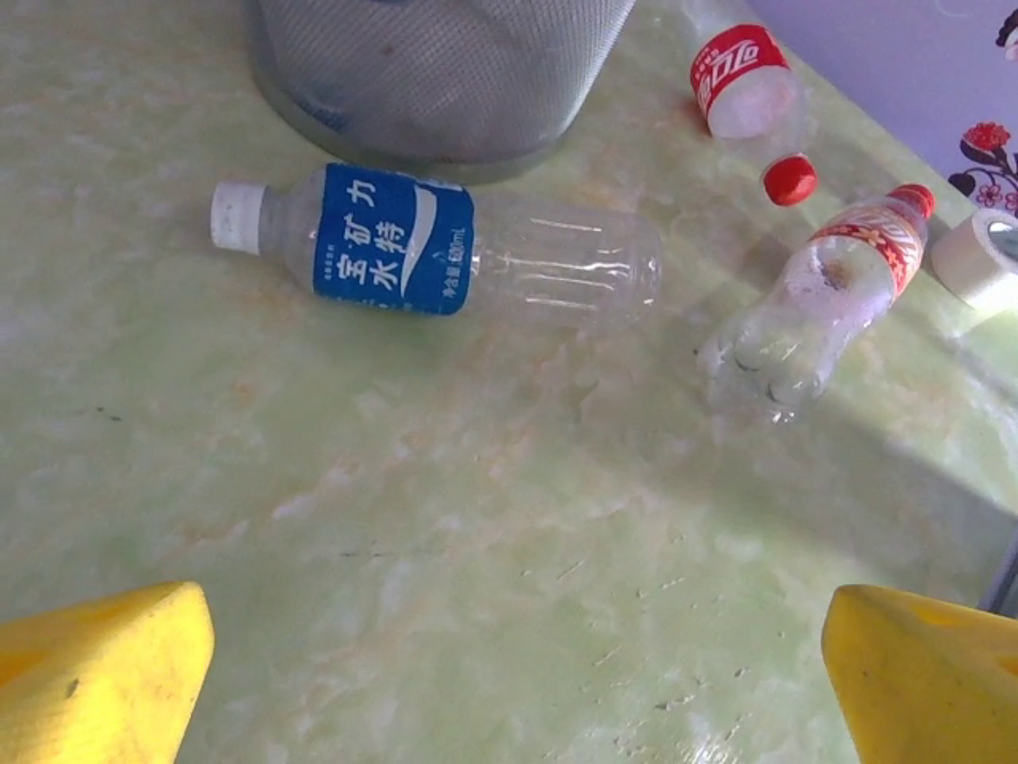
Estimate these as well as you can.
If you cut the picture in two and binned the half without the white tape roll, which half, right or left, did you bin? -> left
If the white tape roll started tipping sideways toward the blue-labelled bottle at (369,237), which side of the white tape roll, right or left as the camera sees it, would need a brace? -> left
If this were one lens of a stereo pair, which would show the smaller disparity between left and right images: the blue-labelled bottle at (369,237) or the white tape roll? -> the white tape roll
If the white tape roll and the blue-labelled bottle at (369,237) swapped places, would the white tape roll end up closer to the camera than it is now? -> yes
